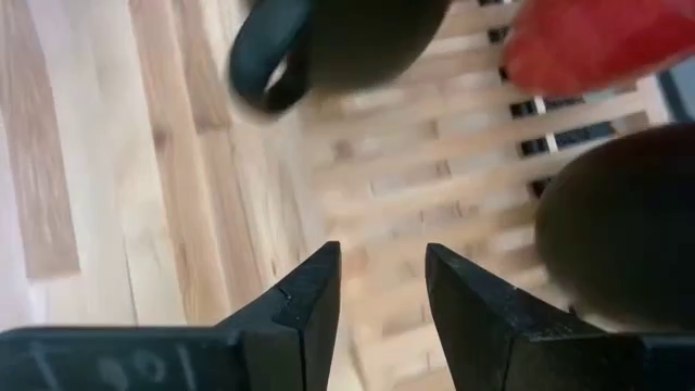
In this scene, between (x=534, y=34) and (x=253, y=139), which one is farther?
(x=253, y=139)

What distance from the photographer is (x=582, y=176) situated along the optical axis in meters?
0.188

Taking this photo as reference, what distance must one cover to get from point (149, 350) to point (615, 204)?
19.0 centimetres

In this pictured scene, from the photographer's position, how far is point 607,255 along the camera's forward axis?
0.534 ft

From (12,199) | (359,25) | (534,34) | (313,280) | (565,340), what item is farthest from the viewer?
(12,199)

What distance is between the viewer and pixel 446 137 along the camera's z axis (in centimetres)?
41.6

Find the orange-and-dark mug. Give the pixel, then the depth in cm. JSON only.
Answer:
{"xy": [624, 229], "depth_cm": 15.5}

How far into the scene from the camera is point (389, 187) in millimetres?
397

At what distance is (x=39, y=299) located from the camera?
1.087 feet

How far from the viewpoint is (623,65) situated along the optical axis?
179 mm

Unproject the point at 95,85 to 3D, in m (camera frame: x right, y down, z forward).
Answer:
(-0.270, -0.119, 0.369)

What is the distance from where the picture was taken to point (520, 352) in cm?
5.7

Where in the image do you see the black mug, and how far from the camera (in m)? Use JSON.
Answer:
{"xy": [336, 43], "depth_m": 0.153}

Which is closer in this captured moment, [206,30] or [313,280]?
[313,280]

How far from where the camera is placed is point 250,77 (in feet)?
0.481

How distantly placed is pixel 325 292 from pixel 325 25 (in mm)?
112

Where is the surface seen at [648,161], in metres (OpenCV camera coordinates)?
(0.131, -0.016, 0.154)

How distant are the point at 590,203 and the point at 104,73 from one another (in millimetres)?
450

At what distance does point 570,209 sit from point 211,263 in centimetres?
31.7
